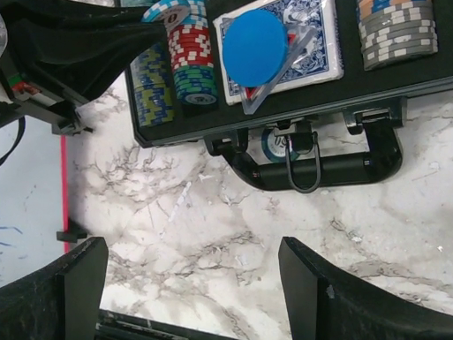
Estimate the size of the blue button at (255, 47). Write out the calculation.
True size ≈ 4.9 cm
Edge pixels: (255, 10), (255, 86)
Apparent size = 86 - 10 = 76 px
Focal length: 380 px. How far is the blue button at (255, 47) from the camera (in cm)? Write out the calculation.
Depth = focal length × true size / apparent size = 380 × 4.9 / 76 = 24.5 cm
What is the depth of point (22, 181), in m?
0.509
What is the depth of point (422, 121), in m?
0.267
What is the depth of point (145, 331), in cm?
51.1
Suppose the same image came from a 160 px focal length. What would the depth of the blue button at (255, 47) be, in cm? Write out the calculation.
Depth = focal length × true size / apparent size = 160 × 4.9 / 76 = 10.3 cm
